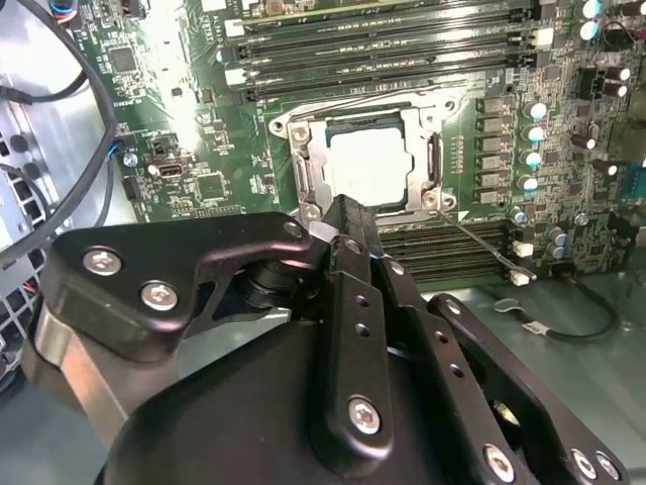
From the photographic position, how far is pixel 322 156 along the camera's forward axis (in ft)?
0.736

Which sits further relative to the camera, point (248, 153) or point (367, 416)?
point (248, 153)

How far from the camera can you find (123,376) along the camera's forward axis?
66mm

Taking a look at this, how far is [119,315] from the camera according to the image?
0.065 meters

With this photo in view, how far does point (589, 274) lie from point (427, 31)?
0.192 m

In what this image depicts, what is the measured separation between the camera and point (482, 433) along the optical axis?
0.227 feet

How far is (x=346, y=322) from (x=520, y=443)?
5.0 centimetres

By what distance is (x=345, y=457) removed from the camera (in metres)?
0.058

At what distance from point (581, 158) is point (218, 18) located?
21.6 centimetres

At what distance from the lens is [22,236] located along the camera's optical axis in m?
0.171

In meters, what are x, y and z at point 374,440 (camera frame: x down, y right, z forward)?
(0.030, 0.008, 0.060)

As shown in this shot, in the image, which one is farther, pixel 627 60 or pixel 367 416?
pixel 627 60

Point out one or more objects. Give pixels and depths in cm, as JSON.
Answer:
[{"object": "cpu", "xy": [367, 168], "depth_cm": 22.6}, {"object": "socket", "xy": [302, 182], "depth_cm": 23.3}]

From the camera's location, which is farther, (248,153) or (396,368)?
(248,153)

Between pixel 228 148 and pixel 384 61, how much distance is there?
9.8cm

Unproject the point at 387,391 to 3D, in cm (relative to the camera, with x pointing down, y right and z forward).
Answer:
(2.7, 1.2, 7.0)

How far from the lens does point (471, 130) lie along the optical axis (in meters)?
0.225

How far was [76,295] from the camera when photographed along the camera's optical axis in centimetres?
6.5
